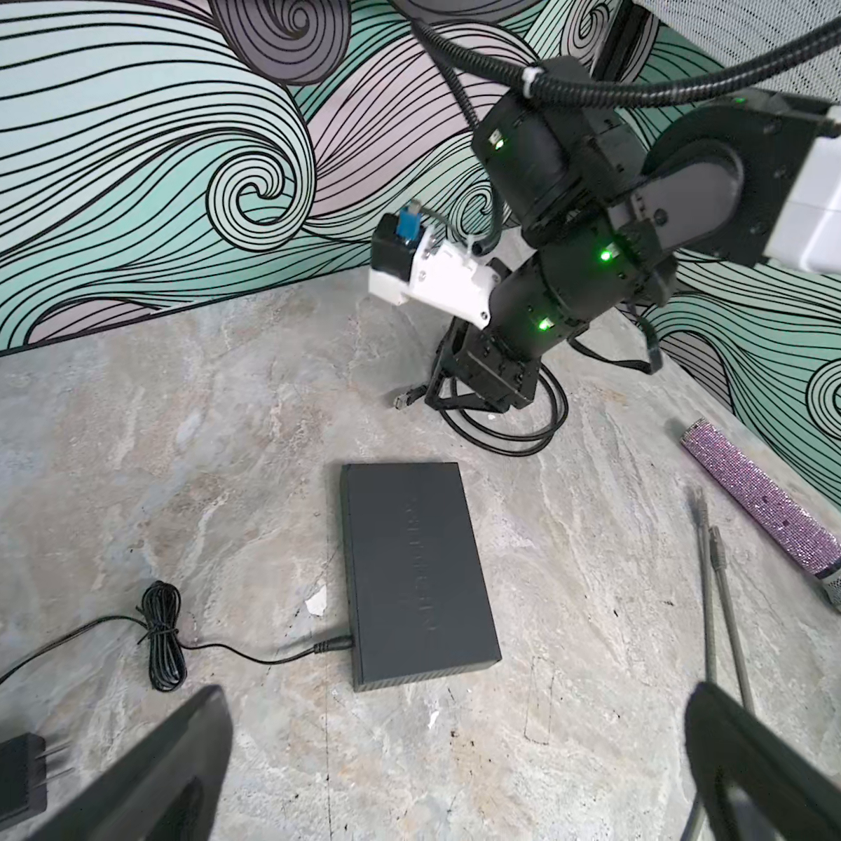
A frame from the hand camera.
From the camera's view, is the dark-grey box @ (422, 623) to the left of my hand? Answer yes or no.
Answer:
yes
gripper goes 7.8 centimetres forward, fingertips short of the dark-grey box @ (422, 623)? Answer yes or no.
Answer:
yes
